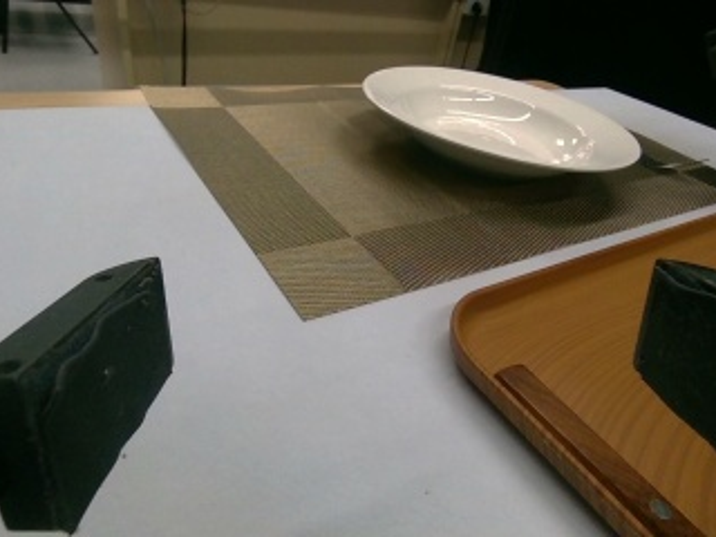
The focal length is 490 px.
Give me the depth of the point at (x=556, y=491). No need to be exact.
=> 16 cm.
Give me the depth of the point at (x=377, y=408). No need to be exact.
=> 17 cm.
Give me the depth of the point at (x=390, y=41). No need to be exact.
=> 180 cm.
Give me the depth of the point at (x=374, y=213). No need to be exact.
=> 29 cm.
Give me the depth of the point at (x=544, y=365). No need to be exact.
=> 20 cm.
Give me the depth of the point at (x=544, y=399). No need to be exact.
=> 17 cm.
